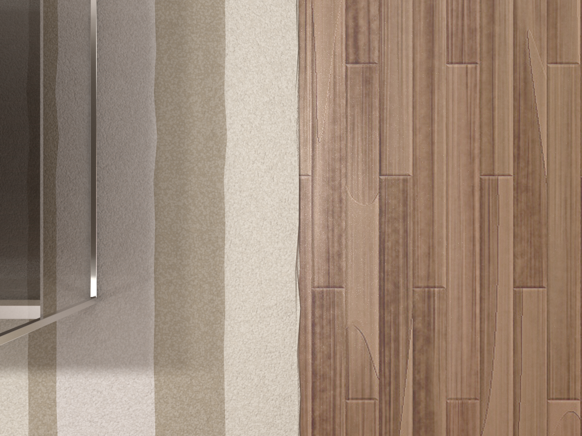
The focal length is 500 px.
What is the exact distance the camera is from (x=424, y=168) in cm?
129

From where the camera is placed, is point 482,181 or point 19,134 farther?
point 482,181

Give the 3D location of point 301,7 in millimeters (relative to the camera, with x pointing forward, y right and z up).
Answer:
(1287, 27, 539)

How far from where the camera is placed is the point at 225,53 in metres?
1.28

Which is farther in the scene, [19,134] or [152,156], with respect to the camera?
[152,156]

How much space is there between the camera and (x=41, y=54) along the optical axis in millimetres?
1021

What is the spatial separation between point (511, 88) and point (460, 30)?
196mm

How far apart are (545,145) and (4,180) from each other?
1.26 meters

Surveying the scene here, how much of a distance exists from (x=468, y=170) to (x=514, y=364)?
512mm

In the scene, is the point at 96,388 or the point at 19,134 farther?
the point at 96,388

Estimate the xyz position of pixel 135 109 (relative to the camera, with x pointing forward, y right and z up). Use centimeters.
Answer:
(128, -39, 28)

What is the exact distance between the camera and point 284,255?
127 cm

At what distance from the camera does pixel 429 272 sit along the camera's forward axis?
4.22ft

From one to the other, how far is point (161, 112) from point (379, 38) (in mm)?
586

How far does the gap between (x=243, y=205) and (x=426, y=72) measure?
58cm

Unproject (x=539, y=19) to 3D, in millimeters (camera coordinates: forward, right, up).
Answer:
(1287, 633, 507)

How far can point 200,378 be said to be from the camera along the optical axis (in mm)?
1281

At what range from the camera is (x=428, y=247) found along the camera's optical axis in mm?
1287

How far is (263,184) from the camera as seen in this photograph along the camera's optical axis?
4.19 ft

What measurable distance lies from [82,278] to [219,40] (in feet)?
2.29

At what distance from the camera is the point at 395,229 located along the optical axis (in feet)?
4.22
